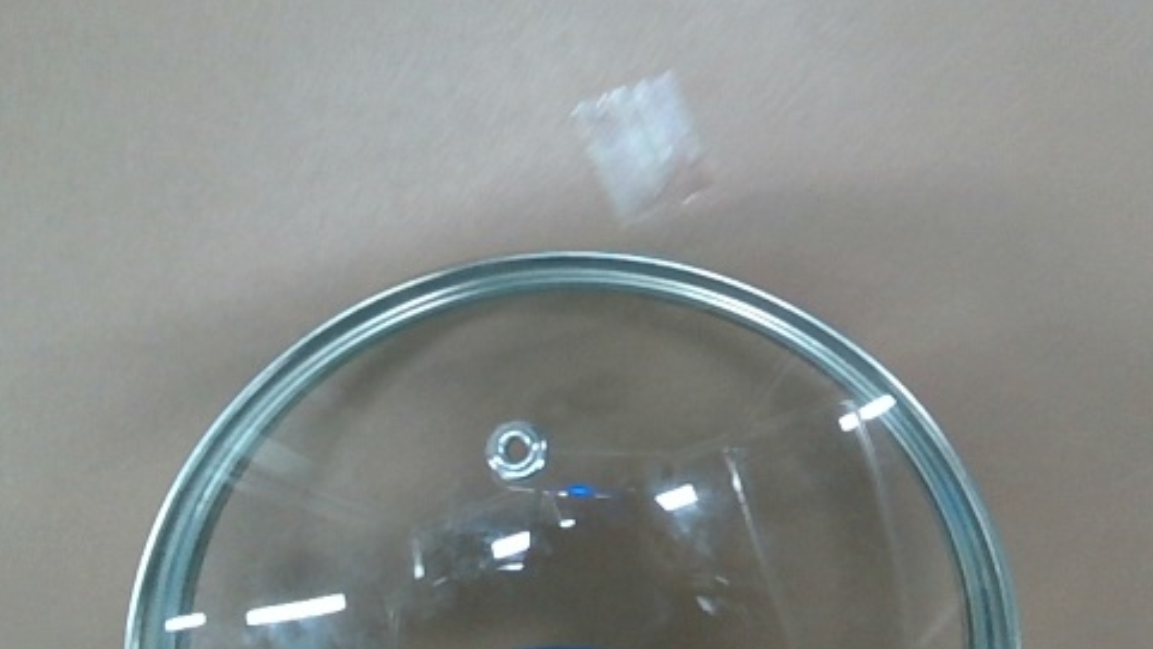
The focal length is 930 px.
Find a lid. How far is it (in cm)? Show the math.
Location: (602, 451)
Edge pixels: (160, 515), (999, 549)
Size in pixels = sqrt((999 - 160)^2 + (549 - 515)^2) = 840 px
Actual size: about 14.9 cm
Depth = focal length * actual size / size in pixels = 930 * 14.9 / 840 = 16.5 cm
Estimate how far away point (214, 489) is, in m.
0.17
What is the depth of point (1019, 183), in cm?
22.4
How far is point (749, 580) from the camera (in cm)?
18.4
